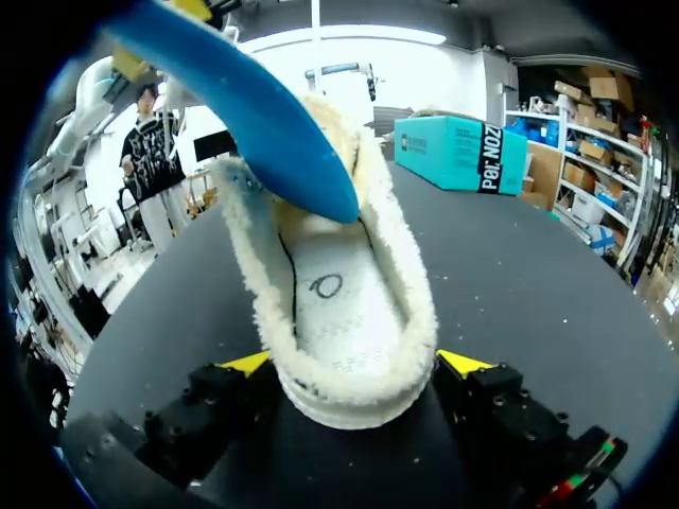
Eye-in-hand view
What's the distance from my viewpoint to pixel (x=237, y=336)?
128 mm
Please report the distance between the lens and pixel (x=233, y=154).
2453 mm
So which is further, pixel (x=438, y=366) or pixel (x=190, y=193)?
Pixel (x=190, y=193)
